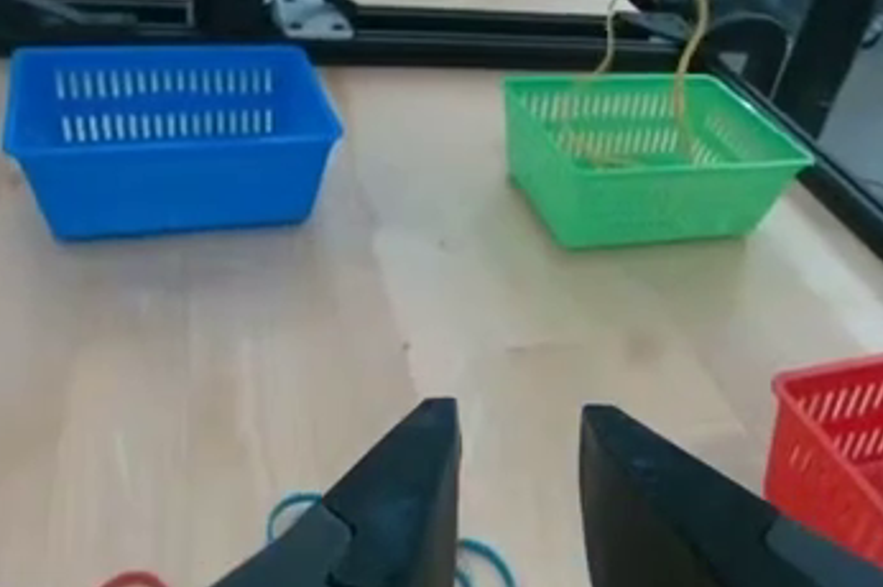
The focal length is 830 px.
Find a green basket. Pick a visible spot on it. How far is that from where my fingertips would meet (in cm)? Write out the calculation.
Where the fingertips would meet: at (527, 429), depth ≈ 10.9 cm
Green basket: at (634, 179), depth ≈ 42.5 cm
Forward = object depth − fingertip depth = 42.5 − 10.9 = 31.6 cm
Right of the fingertips ≈ 8.5 cm
Down from the fingertips ≈ -7.4 cm
Distance = √(forward² + right² + down²) = √(31.6² + 8.5² + (-7.4)²) = 33.5 cm
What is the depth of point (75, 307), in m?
0.367
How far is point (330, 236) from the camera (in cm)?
43.6
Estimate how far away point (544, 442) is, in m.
0.341
